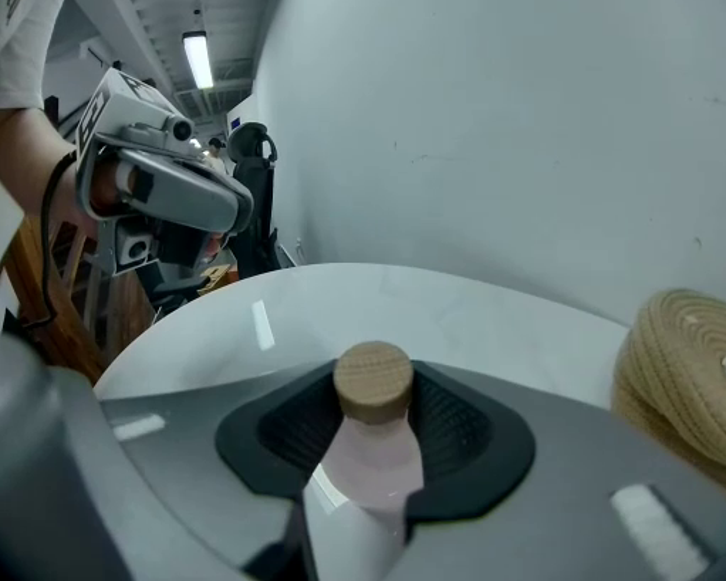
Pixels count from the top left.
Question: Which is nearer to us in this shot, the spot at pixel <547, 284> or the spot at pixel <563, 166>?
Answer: That's the spot at pixel <563, 166>.

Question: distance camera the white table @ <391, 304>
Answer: About 28.9 cm from the camera.

